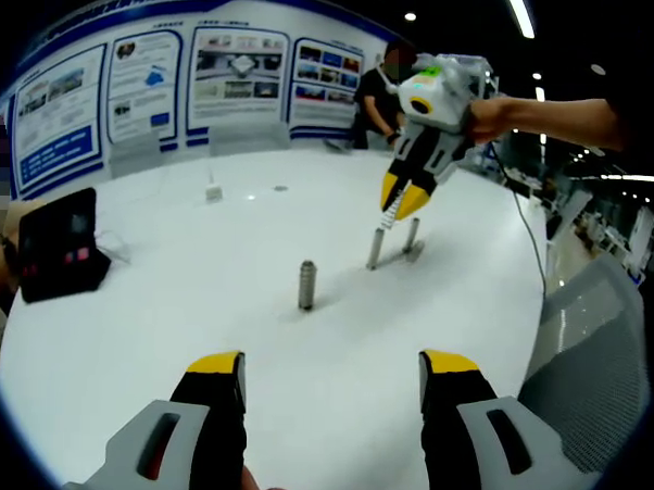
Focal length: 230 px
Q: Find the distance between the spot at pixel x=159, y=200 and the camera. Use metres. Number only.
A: 0.449
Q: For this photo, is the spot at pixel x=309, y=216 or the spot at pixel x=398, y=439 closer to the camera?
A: spot at pixel x=398, y=439
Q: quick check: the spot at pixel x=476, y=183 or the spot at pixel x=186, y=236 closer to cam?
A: spot at pixel x=186, y=236
